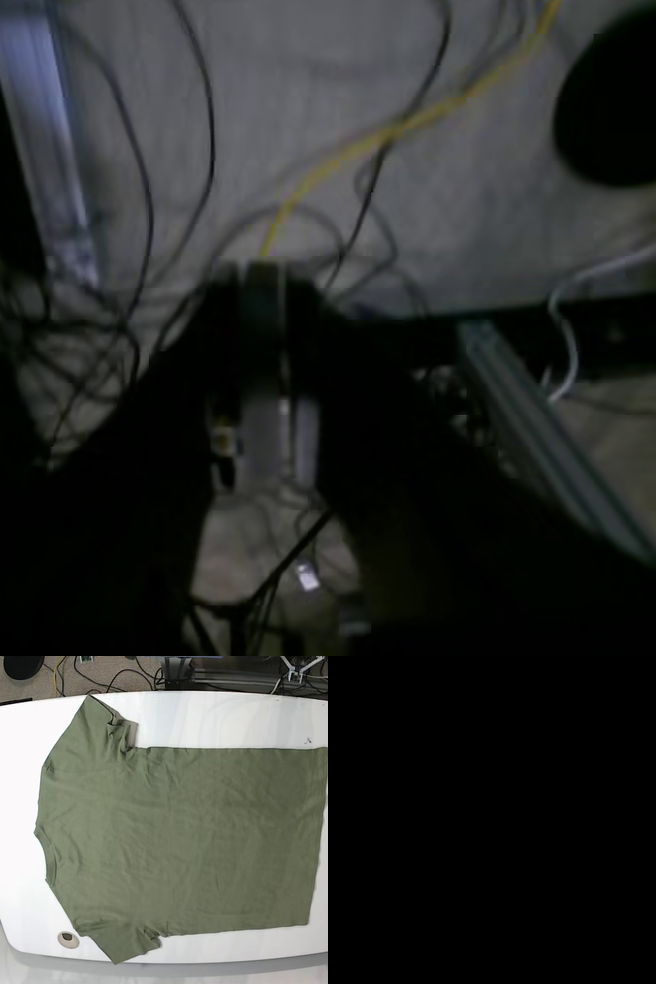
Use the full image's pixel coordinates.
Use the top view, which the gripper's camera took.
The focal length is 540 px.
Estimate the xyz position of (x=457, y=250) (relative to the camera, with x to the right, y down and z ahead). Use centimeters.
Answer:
(7.9, -4.8, 34.6)

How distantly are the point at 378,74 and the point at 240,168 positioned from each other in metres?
0.083

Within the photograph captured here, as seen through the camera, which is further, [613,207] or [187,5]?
[613,207]

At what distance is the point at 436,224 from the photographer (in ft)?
1.090

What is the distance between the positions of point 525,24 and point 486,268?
138 millimetres

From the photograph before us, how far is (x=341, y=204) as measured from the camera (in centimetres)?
31.2

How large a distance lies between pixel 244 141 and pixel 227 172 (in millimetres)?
19

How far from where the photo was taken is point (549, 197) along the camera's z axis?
0.335 m

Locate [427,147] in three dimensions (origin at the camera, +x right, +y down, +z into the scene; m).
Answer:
(0.053, -0.098, 0.302)

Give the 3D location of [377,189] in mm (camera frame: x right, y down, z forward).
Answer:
(27, -78, 312)

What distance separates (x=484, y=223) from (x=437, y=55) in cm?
10.4

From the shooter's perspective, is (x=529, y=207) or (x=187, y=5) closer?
(x=187, y=5)

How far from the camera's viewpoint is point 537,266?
1.195 feet

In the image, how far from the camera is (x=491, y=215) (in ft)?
1.100

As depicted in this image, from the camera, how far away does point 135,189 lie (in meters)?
0.284

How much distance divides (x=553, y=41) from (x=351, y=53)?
10.2 centimetres

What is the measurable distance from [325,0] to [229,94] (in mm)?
60

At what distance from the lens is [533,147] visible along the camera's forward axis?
313 mm

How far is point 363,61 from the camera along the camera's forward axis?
0.268 m

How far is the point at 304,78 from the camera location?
0.268m
